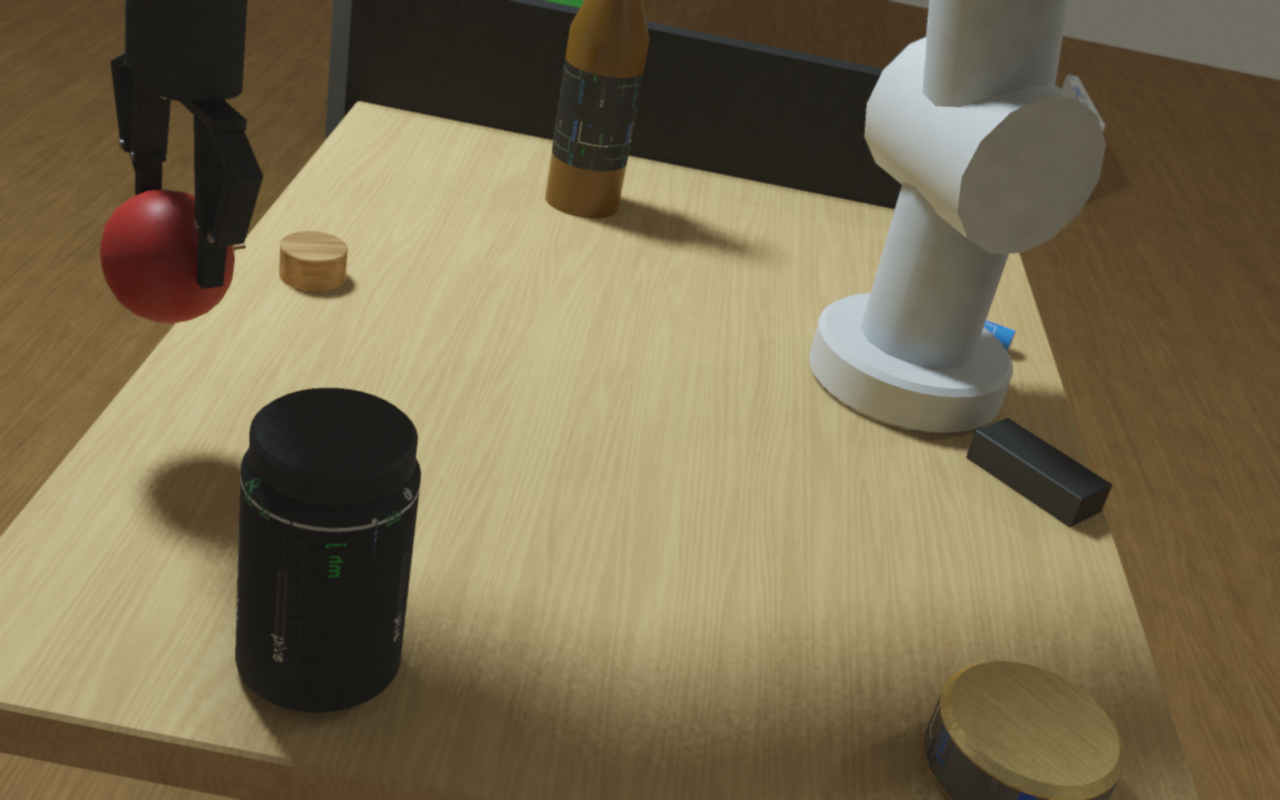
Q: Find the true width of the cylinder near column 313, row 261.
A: around 4.3 cm
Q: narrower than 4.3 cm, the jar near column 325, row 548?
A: no
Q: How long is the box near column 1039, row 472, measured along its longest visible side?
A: around 8.8 cm
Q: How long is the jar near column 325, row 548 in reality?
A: around 13.9 cm
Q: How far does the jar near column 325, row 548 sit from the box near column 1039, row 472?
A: around 46.7 cm
